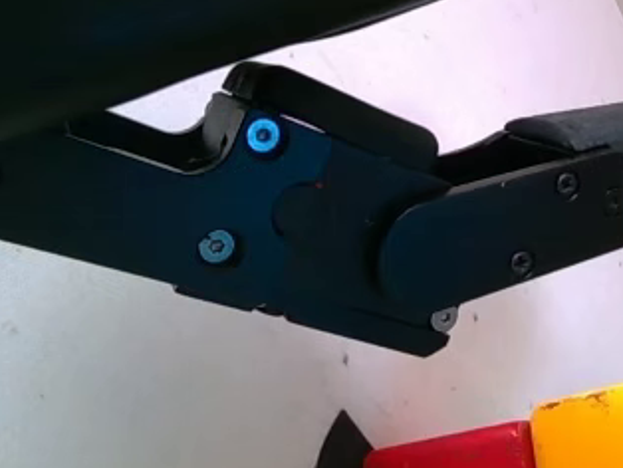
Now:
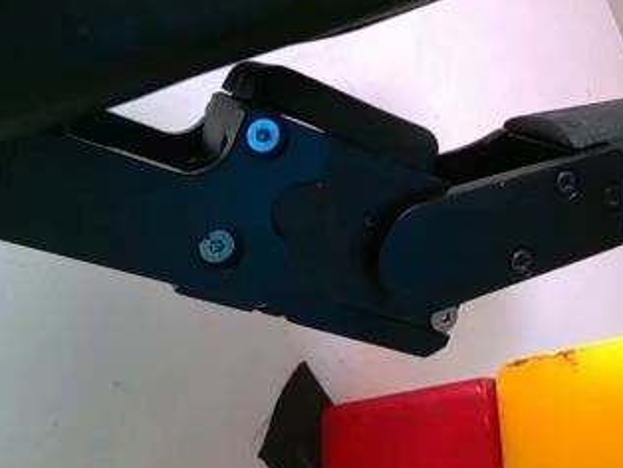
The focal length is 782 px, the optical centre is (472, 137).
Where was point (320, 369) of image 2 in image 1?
[359, 416]
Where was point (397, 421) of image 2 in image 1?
[437, 466]
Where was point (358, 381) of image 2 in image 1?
[396, 426]
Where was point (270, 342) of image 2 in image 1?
[310, 389]
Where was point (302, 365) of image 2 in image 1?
[342, 413]
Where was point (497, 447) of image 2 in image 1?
out of view
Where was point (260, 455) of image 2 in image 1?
out of view
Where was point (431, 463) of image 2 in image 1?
out of view
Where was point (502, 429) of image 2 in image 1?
out of view
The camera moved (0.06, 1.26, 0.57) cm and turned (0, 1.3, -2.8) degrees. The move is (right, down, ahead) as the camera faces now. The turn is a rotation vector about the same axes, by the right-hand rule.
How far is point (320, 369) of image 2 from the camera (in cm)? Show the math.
Same point in image 1: (359, 416)
Lens distortion: small
Without the rotation = (359, 416) rotated by (0, -1.3, 2.8) degrees = (327, 411)
Shift in y = 411 − 369 = 42 px
Pixels from centre = 411 − 137 = 274 px
Depth = (focal length × move down − pixels from centre × move ahead) / shift = (782 × 1.26 − 274 × 0.57) / 42 = (985.32 − 156.18) / 42 = 829.14 / 42 = 19.7 cm
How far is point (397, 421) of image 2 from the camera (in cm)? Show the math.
Same point in image 1: (437, 466)
Lens distortion: small
Without the rotation = (437, 466) rotated by (0, -1.3, 2.8) degrees = (403, 464)
Shift in y = 464 − 421 = 43 px
Pixels from centre = 464 − 137 = 327 px
Depth = (focal length × move down − pixels from centre × move ahead) / shift = (782 × 1.26 − 327 × 0.57) / 43 = (985.32 − 186.39) / 43 = 798.93 / 43 = 18.6 cm
